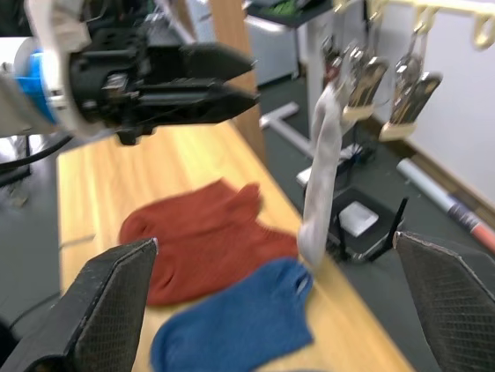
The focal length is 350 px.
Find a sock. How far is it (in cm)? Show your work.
Position in the image: (251, 323)
Opposite edges: (154, 370), (306, 294)
Apparent span = √((306 - 154)² + (370 - 294)²) = 170 px
True span ≈ 15.6 cm
Depth = focal length × true span / apparent span = 350 × 15.6 / 170 = 32.1 cm
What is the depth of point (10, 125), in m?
0.221
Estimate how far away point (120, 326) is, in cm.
7.5
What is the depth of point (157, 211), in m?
0.460
